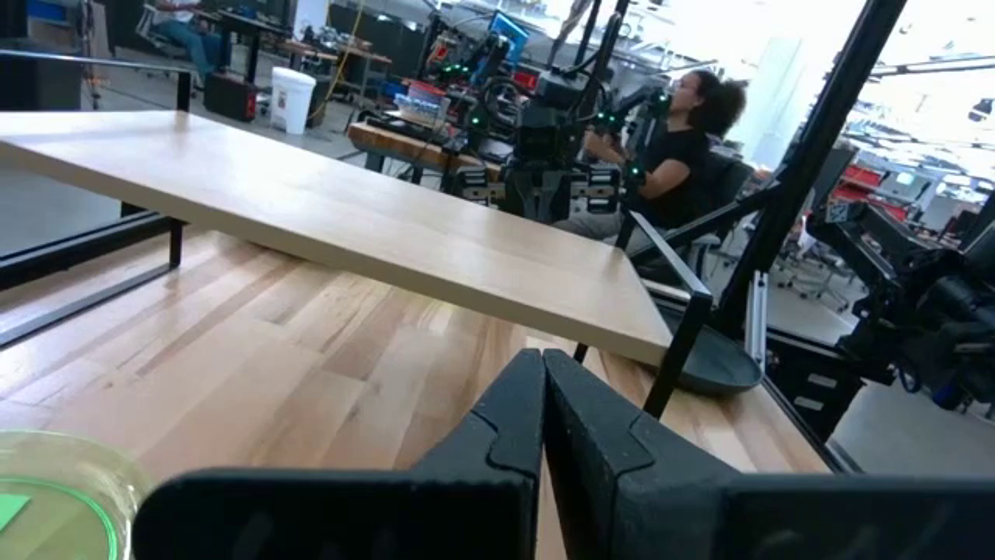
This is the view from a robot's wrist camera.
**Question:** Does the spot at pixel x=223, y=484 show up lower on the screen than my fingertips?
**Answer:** Yes.

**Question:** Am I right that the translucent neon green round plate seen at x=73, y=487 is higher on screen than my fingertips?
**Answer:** No.

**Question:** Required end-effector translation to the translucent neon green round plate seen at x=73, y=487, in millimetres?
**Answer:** 230 millimeters to the left, 129 millimeters down and 107 millimeters forward from the fingertips.

